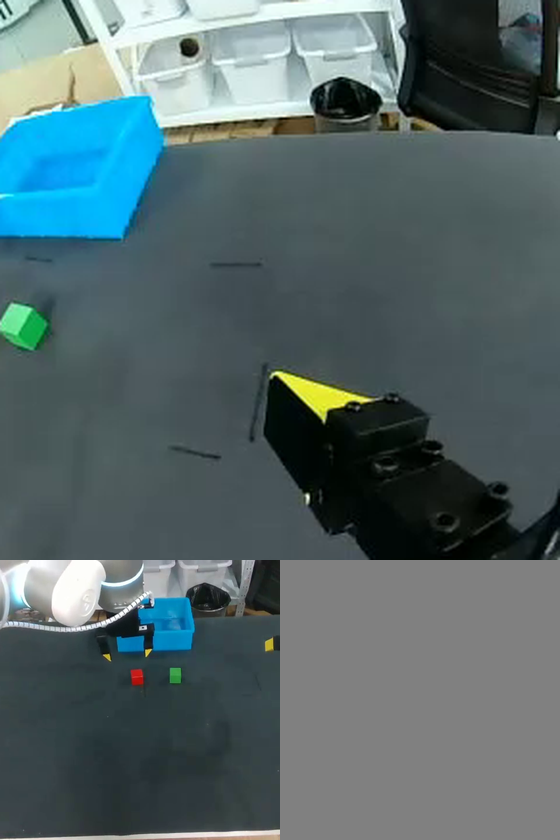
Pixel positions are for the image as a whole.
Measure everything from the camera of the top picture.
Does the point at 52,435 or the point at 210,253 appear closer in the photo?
the point at 52,435

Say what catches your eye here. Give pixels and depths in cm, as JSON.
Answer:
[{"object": "blue box", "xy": [66, 170], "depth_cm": 47.0}]

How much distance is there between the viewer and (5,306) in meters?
0.347

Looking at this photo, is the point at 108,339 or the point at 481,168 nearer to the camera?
the point at 108,339

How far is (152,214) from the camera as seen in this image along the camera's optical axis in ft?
1.309

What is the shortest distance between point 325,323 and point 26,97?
2988 mm

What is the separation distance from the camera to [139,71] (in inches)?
55.74

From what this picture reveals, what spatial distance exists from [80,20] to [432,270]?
3.628 m

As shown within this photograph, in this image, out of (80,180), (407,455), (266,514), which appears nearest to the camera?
(407,455)

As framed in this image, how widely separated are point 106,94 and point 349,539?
7.864 ft

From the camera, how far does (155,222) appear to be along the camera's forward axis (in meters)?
0.393

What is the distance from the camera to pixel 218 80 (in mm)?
1524

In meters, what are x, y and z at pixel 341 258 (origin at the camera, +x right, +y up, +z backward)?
(0.052, 0.017, -0.340)

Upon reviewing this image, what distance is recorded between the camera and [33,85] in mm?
2372

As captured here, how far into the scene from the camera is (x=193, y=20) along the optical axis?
3.877 ft

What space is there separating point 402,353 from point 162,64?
5.200ft

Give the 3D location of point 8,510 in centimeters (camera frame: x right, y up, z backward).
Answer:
(-18.7, -19.1, -22.8)

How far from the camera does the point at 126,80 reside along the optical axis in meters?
1.420
